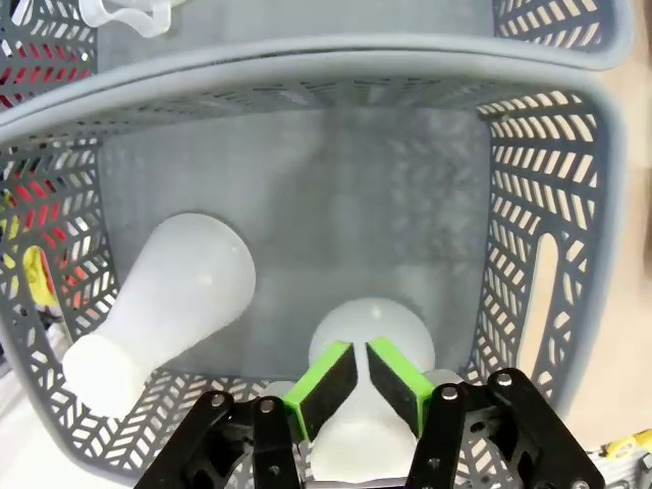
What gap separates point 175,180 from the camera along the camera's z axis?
0.783ft

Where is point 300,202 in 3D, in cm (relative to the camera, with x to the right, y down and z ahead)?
(-1.8, -3.1, 23.8)

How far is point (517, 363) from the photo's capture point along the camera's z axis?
19.0 cm

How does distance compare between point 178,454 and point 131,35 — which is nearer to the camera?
point 178,454

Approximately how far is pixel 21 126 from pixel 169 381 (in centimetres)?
23.6

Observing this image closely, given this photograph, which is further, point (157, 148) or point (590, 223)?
point (157, 148)

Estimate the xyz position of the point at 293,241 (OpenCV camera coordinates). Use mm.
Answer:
(-23, -6, 246)

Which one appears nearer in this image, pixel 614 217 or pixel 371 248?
pixel 614 217

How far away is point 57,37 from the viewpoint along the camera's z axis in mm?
167

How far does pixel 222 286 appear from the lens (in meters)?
0.217

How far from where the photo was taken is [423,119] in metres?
0.215

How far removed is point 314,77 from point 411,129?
0.408 ft

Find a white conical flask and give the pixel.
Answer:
(372, 324)

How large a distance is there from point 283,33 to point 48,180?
0.589 ft

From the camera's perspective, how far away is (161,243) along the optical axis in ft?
0.689

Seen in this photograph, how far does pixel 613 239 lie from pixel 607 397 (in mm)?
299

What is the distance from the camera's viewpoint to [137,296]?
0.168 meters

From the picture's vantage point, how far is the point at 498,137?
202 mm
